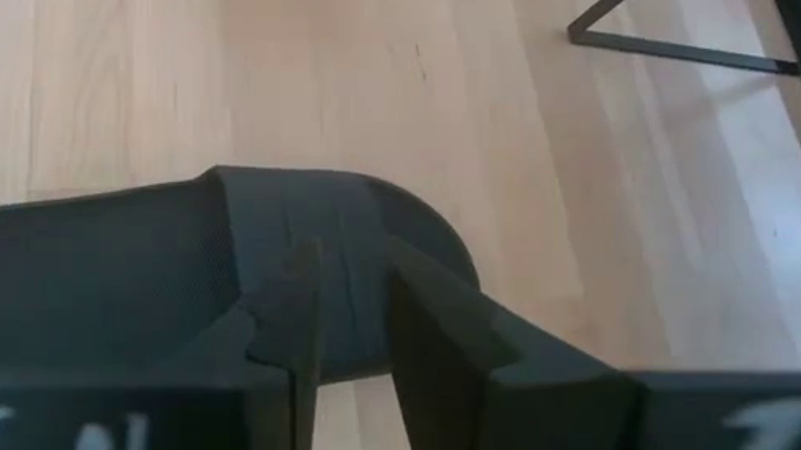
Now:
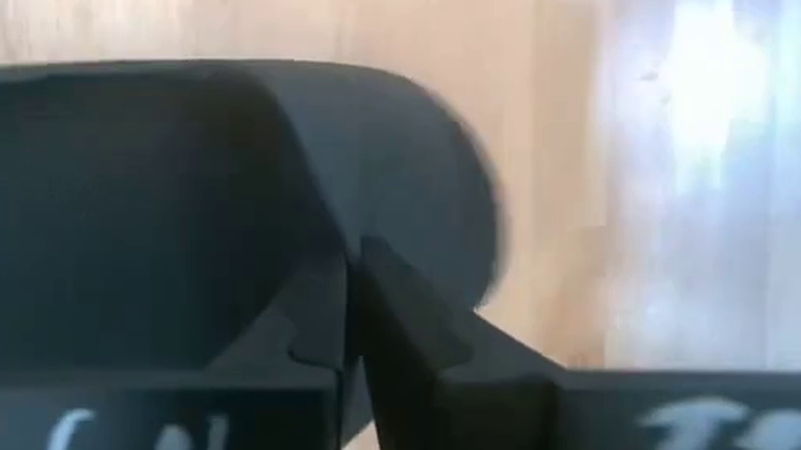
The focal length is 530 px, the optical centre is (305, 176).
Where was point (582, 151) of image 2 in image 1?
[543, 236]
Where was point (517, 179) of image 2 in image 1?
[485, 257]
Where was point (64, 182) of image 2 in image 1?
[150, 229]
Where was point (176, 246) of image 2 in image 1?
[210, 265]
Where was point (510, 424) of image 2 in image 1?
on the gripper
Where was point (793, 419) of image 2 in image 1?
on the gripper
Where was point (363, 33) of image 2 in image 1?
[344, 158]
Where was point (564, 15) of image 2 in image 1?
[503, 138]
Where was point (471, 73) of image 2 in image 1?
[432, 181]
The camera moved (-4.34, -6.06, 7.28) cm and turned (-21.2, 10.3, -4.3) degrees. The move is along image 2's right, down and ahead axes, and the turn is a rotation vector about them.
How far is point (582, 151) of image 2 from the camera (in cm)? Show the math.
Same point in image 1: (543, 236)
Lens distortion: small
Corrected for the turn = (543, 236) rotated by (21.2, -10.3, 4.3) degrees = (441, 52)
Shift in x = 441 - 582 = -141 px
Pixels from centre = 441 - 305 = 136 px
Depth = (focal length × move right - pixels from centre × move ahead) / shift = (530 × (-4.34) - 136 × 7.28) / (-141) = (-2300.2 - 990.08) / (-141) = -3290.28 / (-141) = 23.3 cm
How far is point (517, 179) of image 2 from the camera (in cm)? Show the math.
Same point in image 1: (485, 257)
Lens distortion: small
Corrected for the turn = (485, 257) rotated by (21.2, -10.3, 4.3) degrees = (385, 68)
Shift in x = 385 - 517 = -132 px
Pixels from centre = 385 - 305 = 80 px
Depth = (focal length × move right - pixels from centre × move ahead) / shift = (530 × (-4.34) - 80 × 7.28) / (-132) = (-2300.2 - 582.4) / (-132) = -2882.6 / (-132) = 21.8 cm
